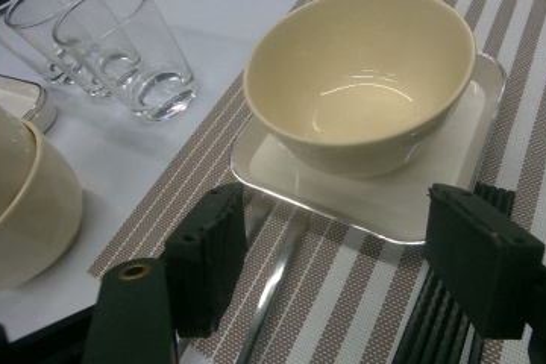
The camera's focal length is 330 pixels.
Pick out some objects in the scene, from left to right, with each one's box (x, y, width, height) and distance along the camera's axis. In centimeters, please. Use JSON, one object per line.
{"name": "clear drinking glass", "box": [53, 0, 144, 120], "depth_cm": 22.7}
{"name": "cream rectangular tray", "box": [231, 55, 276, 189], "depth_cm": 19.8}
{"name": "silver metal utensil", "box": [237, 209, 74, 155], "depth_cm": 20.7}
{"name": "cream bowl", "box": [243, 0, 233, 177], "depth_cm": 23.1}

